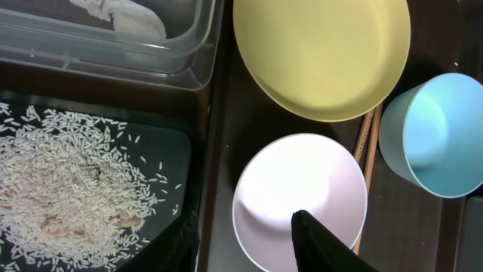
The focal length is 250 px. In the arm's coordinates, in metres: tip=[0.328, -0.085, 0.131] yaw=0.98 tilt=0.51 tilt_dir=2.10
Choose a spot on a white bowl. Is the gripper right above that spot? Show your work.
White bowl: pixel (303, 174)
Spot straight below the gripper: (207, 172)
Error right in the image ≈ 0.095 m
Error up in the image ≈ -0.004 m
Image right, in the arm's axes = (cos(yaw), sin(yaw)) = (cos(0.98), sin(0.98)) = (0.557, 0.830)
Image up, in the arm's axes = (-sin(yaw), cos(yaw)) = (-0.830, 0.557)
Move = error right · image right + error up · image up = 0.095 · (0.557, 0.830) + (-0.004) · (-0.830, 0.557) = (0.056, 0.077) m
Goal = tip + move = (0.328, -0.085) + (0.056, 0.077) = (0.384, -0.008) m
Length of the move = √(0.056² + 0.077²) = 0.095 m
Lined up (within 0.02 m)? 0.095 ≥ 0.02, so no
